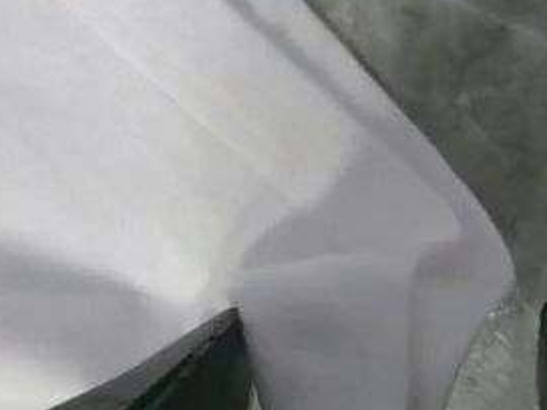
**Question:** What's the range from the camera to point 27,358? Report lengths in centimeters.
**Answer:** 19

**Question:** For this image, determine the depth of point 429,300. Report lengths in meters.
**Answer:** 0.15

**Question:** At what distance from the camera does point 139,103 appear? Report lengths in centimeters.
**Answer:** 16

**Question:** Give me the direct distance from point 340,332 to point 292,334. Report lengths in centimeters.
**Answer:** 1

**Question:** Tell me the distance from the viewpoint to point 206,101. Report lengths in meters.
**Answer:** 0.15

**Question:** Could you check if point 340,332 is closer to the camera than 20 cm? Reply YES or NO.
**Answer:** YES

